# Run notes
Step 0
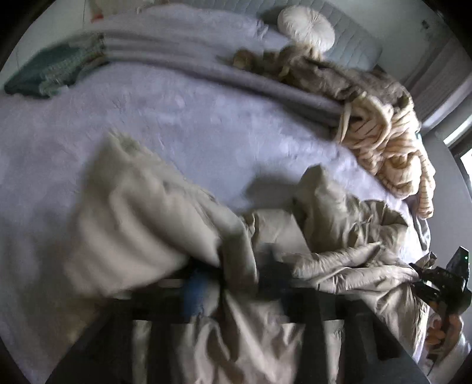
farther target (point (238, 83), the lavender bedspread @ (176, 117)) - point (238, 83)
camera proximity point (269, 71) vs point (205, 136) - point (205, 136)
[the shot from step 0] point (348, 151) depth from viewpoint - 15.5 inches
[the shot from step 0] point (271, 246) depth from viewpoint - 5.9 inches
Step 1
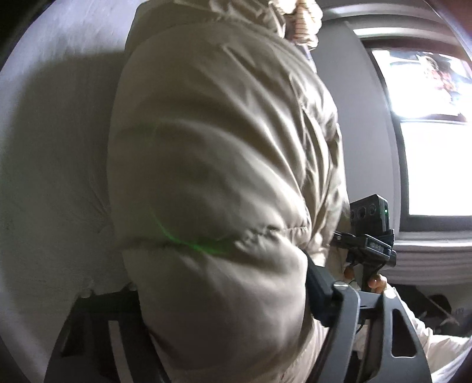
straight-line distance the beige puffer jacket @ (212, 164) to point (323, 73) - 48.7 inches
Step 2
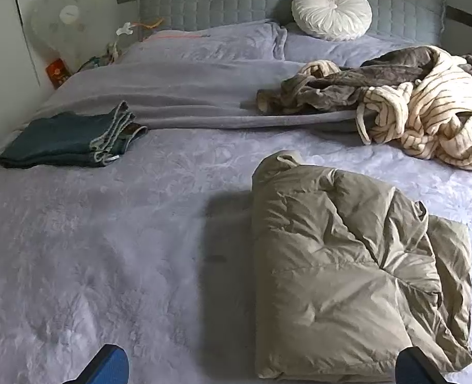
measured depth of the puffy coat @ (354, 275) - 13.9 inches
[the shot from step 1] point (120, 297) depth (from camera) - 2.4 inches
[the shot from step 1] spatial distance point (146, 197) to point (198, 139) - 1.1 inches
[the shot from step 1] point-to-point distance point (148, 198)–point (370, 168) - 43.6 inches
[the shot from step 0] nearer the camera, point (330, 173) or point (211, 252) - point (211, 252)
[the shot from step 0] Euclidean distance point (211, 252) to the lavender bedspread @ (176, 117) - 8.6 inches
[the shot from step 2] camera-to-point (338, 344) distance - 11.8 inches
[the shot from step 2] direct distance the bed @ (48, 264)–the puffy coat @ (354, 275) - 20.8 inches
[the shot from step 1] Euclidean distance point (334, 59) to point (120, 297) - 53.6 inches
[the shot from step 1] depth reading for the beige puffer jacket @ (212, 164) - 2.4 inches
